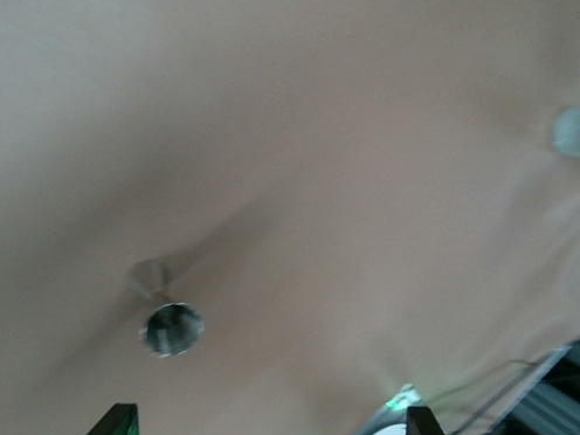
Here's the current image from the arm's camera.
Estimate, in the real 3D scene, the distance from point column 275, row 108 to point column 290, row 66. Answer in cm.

approx. 4.5cm

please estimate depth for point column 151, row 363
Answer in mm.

approx. 488mm

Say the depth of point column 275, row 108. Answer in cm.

approx. 47.5cm

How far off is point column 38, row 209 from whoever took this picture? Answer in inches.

approx. 15.9in

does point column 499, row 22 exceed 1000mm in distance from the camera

no

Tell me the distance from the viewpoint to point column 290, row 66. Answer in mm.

approx. 470mm

